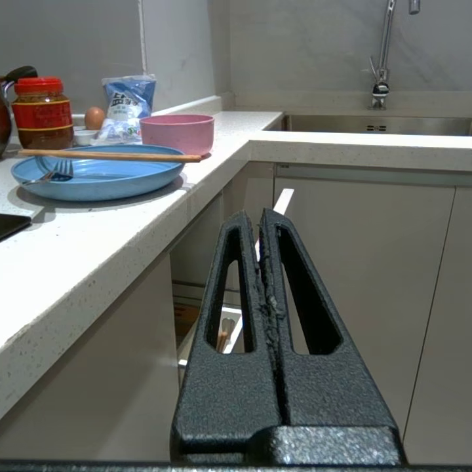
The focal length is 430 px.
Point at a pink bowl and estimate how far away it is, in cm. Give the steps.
Position in the image: (182, 132)
Edges: (141, 135), (213, 135)
Span in the image = 213 - 141 = 72 px
Actual span ≈ 10.4 cm
Depth = focal length · actual span / span in the image = 430 · 10.4 / 72 = 62.1 cm
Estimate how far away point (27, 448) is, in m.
0.292
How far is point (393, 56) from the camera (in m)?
1.139
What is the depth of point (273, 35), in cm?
119.3
